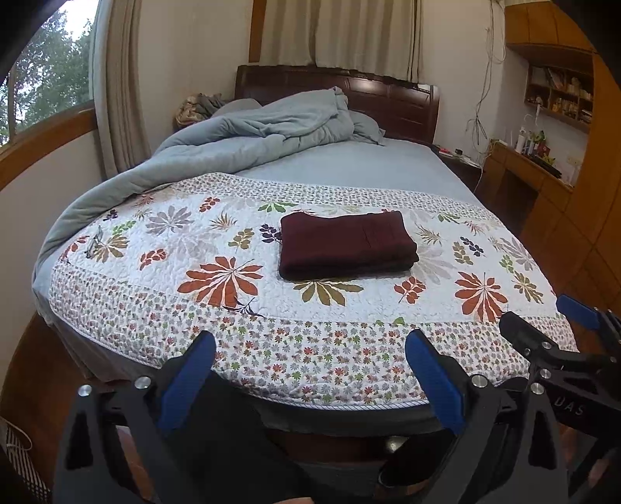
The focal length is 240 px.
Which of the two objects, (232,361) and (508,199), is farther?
(508,199)

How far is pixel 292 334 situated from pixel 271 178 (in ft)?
2.366

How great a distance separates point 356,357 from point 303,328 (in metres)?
0.108

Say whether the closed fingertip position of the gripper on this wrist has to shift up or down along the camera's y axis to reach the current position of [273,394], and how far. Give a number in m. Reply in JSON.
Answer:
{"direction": "down", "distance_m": 0.181}

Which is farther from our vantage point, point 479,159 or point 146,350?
point 479,159

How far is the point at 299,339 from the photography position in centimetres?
40.8

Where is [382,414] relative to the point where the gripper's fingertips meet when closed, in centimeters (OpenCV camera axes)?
(12.6, 22.7, 21.3)

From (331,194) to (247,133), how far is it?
2.224ft

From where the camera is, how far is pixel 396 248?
516 mm

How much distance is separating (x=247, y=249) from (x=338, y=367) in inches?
13.86

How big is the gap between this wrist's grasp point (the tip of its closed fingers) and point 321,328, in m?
0.304

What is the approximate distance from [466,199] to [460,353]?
876 mm

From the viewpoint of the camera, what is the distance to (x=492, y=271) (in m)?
0.534

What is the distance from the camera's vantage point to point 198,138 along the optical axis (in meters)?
1.053

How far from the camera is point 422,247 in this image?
0.602 m

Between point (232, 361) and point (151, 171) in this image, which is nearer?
point (232, 361)

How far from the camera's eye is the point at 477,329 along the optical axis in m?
0.411

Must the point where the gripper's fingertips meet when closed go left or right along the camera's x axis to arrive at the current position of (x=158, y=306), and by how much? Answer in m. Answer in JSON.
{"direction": "left", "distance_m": 0.308}

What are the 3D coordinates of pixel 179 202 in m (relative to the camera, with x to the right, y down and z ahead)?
(-0.459, -0.218, 0.729)

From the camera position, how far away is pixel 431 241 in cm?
62.5

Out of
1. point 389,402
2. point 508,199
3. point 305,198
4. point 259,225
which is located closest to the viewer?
point 389,402

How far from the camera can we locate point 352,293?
0.483 metres

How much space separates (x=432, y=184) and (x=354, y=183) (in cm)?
42.2

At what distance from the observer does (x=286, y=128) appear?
3.675 ft

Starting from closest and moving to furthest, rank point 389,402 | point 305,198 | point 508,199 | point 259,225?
point 389,402 → point 259,225 → point 305,198 → point 508,199

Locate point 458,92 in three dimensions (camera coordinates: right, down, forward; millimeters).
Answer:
(1365, -1581, 1447)

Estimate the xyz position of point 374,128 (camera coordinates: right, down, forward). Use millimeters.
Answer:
(459, -966, 1465)
